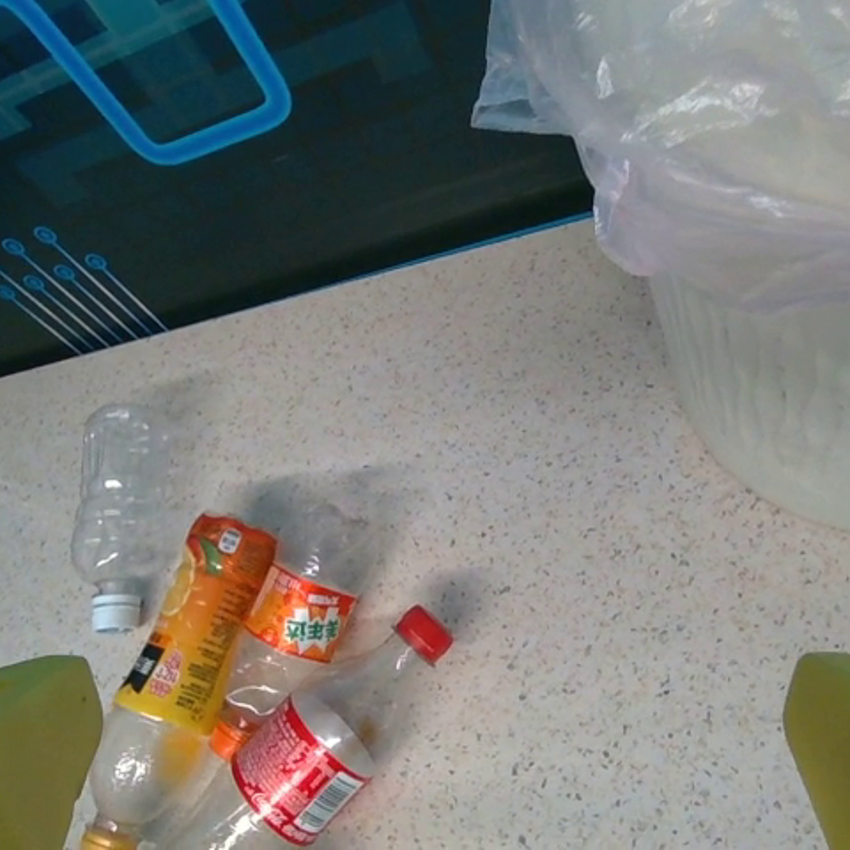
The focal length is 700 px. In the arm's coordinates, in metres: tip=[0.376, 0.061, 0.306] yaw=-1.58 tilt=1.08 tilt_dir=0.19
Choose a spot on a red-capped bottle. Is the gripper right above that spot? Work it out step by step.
Red-capped bottle: pixel (314, 753)
Going straight down, the gripper lands at: (661, 827)
Offset right in the image ≈ -0.153 m
Offset up in the image ≈ 0.034 m
Image right, in the arm's axes = (cos(yaw), sin(yaw)) = (cos(-1.58), sin(-1.58)) = (-0.009, -1.000)
Image up, in the arm's axes = (-sin(yaw), cos(yaw)) = (1.000, -0.009)
Move = offset right * image right + offset up * image up = -0.153 * (-0.009, -1.000) + 0.034 * (1.000, -0.009) = (0.035, 0.153) m
Goal = tip + move = (0.376, 0.061) + (0.035, 0.153) = (0.411, 0.214) m
Length of the move = sqrt(0.035^2 + 0.153^2) = 0.157 m
Lined up (within 0.02 m)? 0.157 >= 0.02, so no
